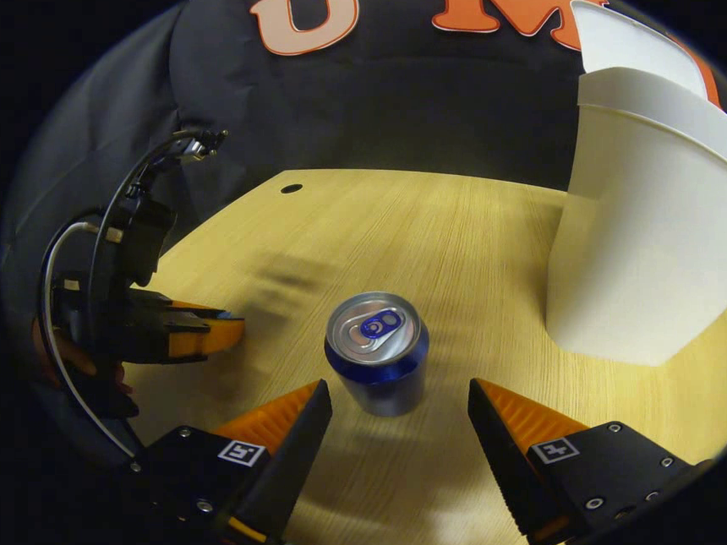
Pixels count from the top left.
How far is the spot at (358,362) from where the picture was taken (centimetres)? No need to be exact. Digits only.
14

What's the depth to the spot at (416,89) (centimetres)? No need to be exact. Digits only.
41

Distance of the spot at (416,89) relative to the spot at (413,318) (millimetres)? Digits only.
510

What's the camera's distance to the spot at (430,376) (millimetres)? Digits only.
233

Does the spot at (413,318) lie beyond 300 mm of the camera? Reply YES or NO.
NO

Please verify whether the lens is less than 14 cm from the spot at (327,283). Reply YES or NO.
NO

